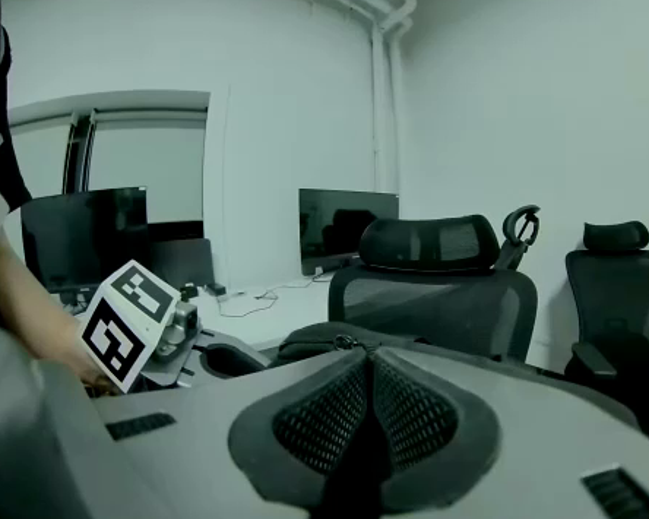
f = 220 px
The real-world distance between the spot at pixel (407, 224) and the spot at pixel (392, 268) is approximately 146 millimeters.
Measured from the camera, the closer of the spot at pixel (407, 224) and the spot at pixel (173, 249) is the spot at pixel (407, 224).
Of the spot at pixel (497, 209) and the spot at pixel (418, 144), the more remote from the camera is the spot at pixel (418, 144).
The spot at pixel (189, 325) has a depth from the camera of 221 millimeters.
From where the picture was taken, the spot at pixel (392, 268) is about 592 millimeters away.
The estimated depth of the spot at pixel (186, 182) from the camera is 1223 millimeters.
